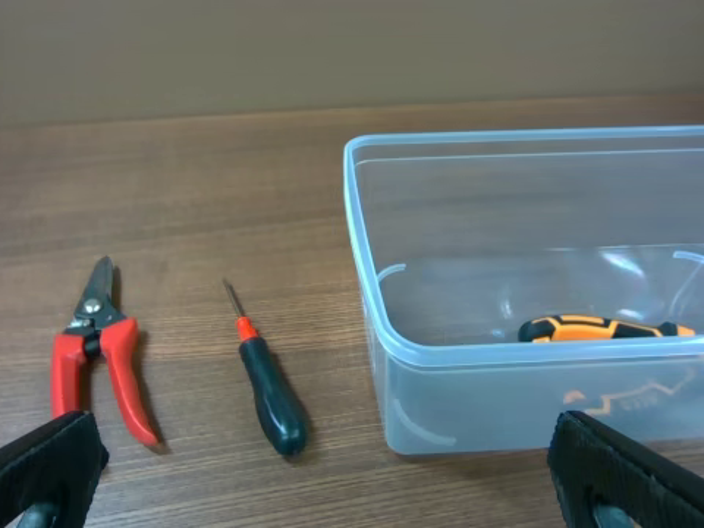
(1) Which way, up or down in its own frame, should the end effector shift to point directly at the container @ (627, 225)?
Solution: In the end effector's frame, the vertical direction toward the container @ (627, 225) is down.
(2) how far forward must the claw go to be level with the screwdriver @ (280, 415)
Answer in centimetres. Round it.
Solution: Estimated 12 centimetres.
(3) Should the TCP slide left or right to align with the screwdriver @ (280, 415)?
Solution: Pretty sure it's left.
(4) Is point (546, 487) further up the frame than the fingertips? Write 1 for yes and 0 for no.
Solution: 0.
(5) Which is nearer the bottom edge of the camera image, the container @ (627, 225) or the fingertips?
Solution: The fingertips are closer to the bottom edge than the container @ (627, 225).
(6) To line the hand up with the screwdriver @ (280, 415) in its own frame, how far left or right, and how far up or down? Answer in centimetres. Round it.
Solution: It's 2 centimetres to the left and 11 centimetres down.
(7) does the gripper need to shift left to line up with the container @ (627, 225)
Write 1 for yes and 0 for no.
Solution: 0
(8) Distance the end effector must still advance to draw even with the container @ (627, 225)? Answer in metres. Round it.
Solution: It's 0.27 metres.
